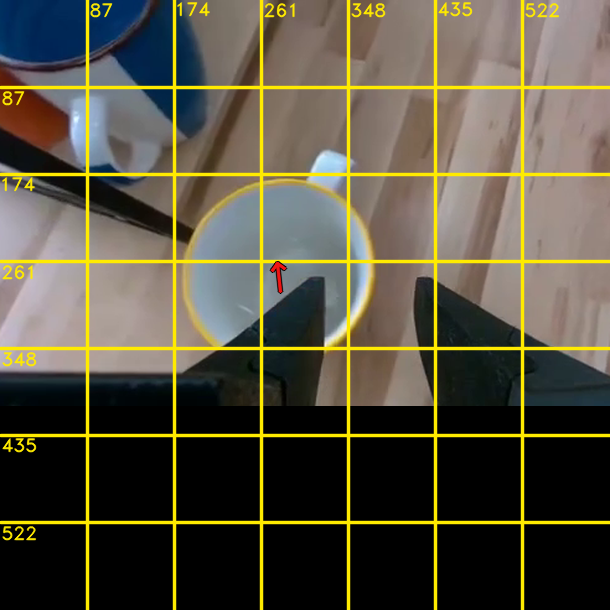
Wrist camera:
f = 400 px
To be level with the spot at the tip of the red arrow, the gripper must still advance 0.159 metres.
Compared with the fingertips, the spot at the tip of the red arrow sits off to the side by 0.054 metres left.
